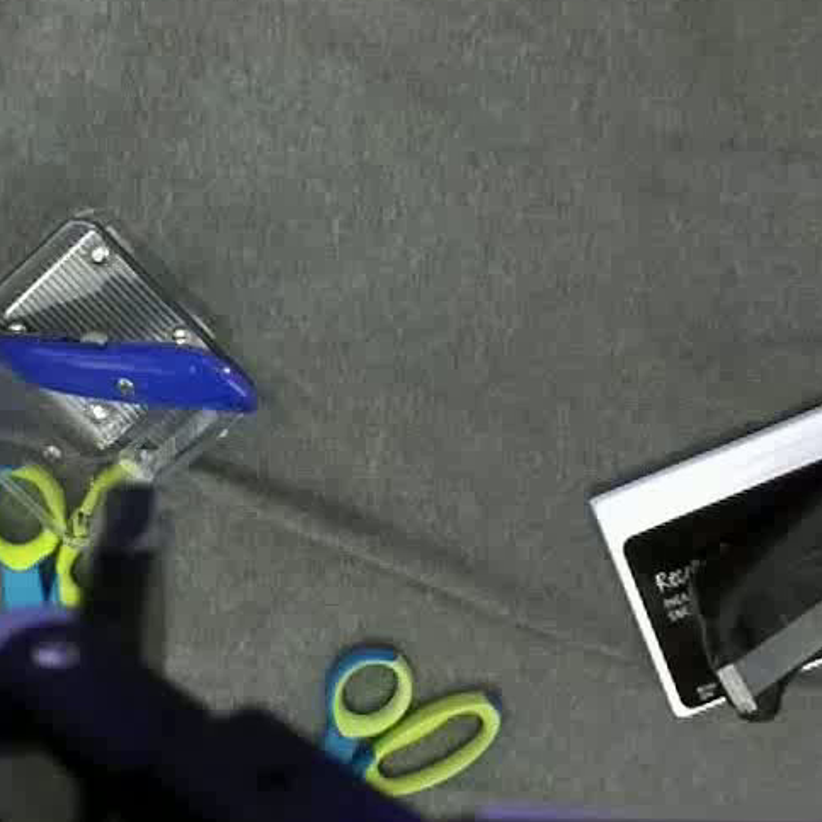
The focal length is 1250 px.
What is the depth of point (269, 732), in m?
0.096
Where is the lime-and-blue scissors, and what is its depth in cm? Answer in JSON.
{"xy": [363, 734], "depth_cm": 60.5}
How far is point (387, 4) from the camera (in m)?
0.503
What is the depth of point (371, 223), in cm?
53.4
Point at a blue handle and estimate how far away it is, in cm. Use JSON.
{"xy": [143, 373], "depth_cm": 52.1}
